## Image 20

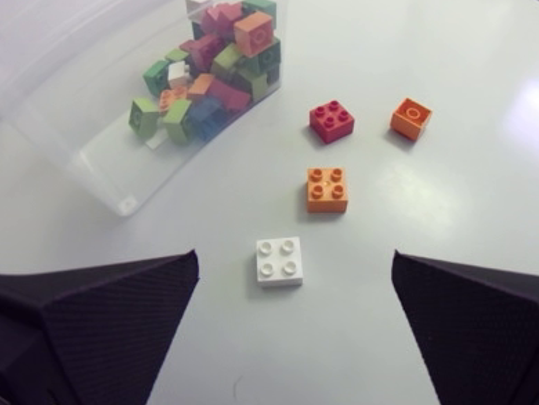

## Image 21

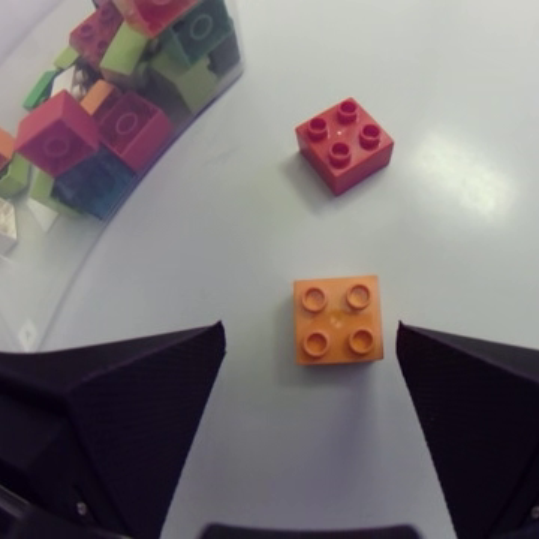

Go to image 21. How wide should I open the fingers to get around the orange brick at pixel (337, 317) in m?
About 0.031 m.
